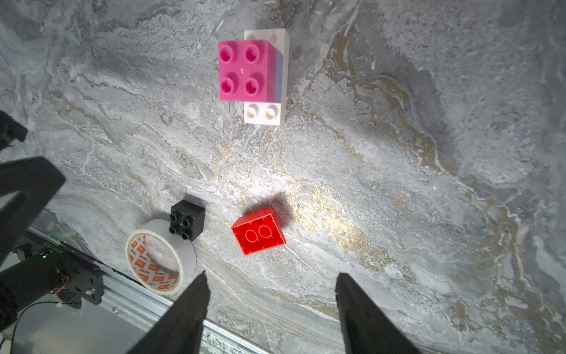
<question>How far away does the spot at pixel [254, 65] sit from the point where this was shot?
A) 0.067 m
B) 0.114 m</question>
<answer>B</answer>
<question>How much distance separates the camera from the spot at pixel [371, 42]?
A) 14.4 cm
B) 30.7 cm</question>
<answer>A</answer>
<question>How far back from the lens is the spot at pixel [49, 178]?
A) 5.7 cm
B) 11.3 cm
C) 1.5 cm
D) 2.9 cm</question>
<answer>B</answer>
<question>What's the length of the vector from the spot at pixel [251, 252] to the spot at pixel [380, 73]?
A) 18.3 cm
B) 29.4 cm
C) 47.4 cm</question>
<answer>A</answer>
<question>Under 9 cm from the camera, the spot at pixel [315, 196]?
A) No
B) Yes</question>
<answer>A</answer>
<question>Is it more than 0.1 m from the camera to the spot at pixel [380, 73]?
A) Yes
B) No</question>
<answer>A</answer>
